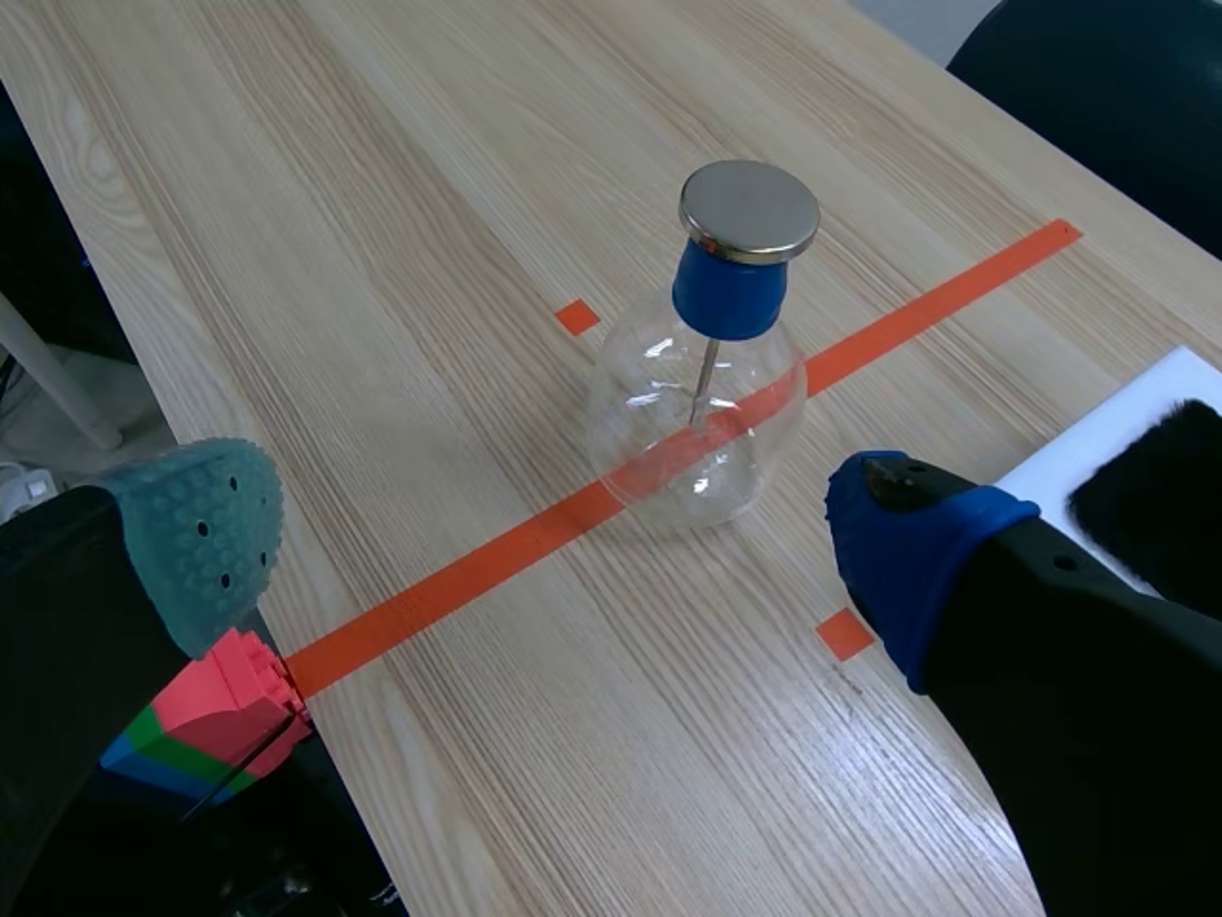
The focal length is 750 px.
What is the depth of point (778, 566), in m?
0.35
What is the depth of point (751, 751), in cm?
30.3
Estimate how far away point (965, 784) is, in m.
0.30
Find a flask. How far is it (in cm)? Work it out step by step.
Position in the image: (697, 396)
Edge pixels: (637, 306), (805, 389)
Apparent size = sqrt((805 - 637)**2 + (389 - 306)**2) = 187 px
Actual size ~ 7.8 cm
Depth = focal length * actual size / apparent size = 750 * 7.8 / 187 = 31.3 cm
